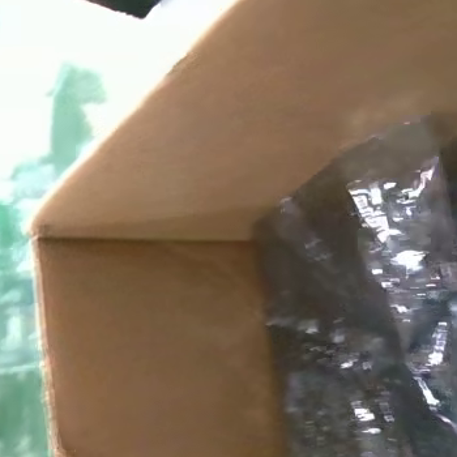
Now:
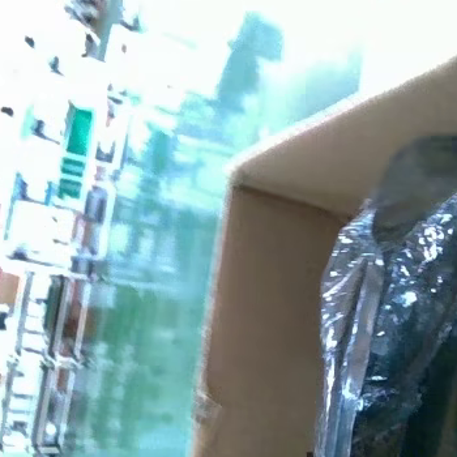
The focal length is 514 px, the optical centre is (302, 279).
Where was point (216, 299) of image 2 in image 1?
[50, 358]
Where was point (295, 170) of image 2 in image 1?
[94, 208]
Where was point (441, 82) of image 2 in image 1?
[175, 94]
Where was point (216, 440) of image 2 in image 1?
out of view
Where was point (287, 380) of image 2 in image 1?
[153, 418]
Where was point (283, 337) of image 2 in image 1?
[137, 376]
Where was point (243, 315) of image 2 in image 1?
[86, 367]
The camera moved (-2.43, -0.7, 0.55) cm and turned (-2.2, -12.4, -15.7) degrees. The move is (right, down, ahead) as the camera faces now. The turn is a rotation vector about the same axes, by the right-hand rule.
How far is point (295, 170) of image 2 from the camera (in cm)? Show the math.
Same point in image 1: (94, 208)
Lens distortion: small
Without the rotation = (94, 208) rotated by (2.2, 12.4, 15.7) degrees = (240, 156)
Disparity in x = 240 − 295 = -55 px
Pixels from centre = 240 − 302 = -62 px
Depth = (focal length × move right − pixels from centre × move ahead) / disparity = (514 × (-2.43) − (-62) × 0.55) / (-55) = (-1249.02 − (-34.1)) / (-55) = -1214.92 / (-55) = 22.1 cm
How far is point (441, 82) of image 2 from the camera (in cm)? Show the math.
Same point in image 1: (175, 94)
Lens distortion: small
Without the rotation = (175, 94) rotated by (2.2, 12.4, 15.7) degrees = (343, 63)
Disparity in x = 343 − 441 = -98 px
Pixels from centre = 343 − 302 = 41 px
Depth = (focal length × move right − pixels from centre × move ahead) / disparity = (514 × (-2.43) − 41 × 0.55) / (-98) = (-1249.02 − 22.55) / (-98) = -1271.57 / (-98) = 13.0 cm
